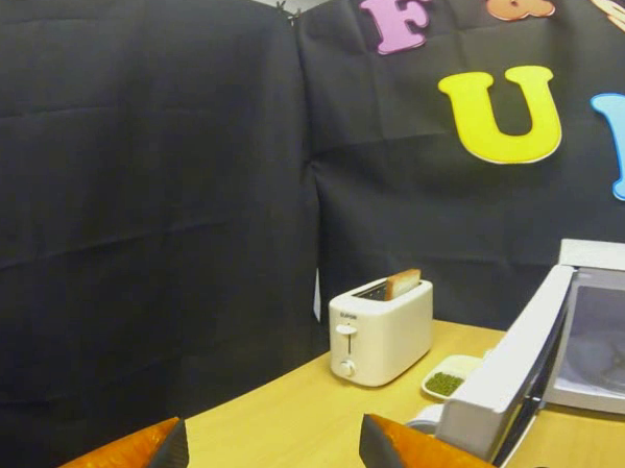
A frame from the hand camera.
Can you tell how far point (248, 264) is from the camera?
35.3 inches
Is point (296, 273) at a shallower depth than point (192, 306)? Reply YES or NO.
NO
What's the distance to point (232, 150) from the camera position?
34.3 inches
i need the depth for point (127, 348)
25.8 inches
